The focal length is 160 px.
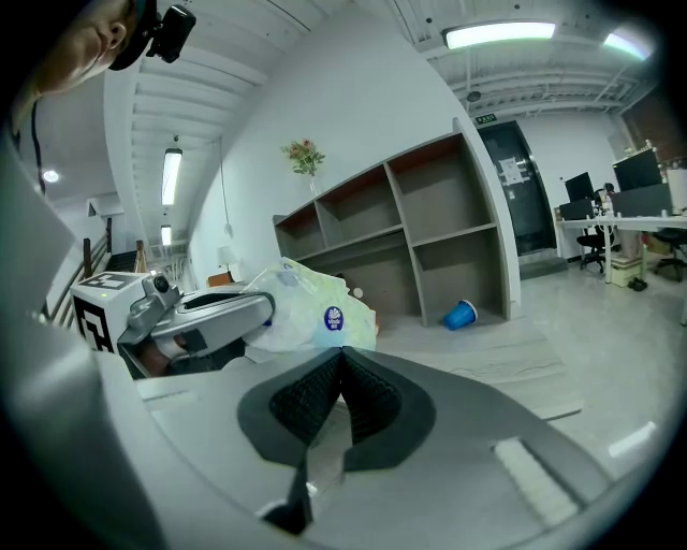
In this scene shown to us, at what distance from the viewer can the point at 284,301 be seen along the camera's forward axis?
13.7 centimetres

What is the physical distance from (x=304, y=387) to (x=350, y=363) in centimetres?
3.4

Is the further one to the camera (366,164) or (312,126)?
(312,126)

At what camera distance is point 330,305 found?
0.137 meters

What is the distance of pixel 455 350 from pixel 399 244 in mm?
414

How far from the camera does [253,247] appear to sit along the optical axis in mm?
1228

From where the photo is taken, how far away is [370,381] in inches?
2.85

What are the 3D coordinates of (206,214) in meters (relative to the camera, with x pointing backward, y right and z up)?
(-1.937, -2.075, 0.862)

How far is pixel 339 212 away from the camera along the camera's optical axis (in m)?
0.728

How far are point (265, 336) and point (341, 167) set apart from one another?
2.521 ft

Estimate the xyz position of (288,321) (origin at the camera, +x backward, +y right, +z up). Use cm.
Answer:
(-13.1, -4.8, -4.3)

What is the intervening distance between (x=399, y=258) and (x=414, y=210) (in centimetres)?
19.3

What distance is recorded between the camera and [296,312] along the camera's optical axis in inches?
5.19

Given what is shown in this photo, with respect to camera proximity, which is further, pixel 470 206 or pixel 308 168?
pixel 308 168

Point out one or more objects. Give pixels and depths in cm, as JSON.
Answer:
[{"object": "pack", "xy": [310, 312], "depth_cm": 13.0}]

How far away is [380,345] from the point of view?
1.561 ft

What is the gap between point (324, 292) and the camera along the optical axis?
0.476 feet

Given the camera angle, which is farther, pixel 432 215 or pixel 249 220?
pixel 249 220
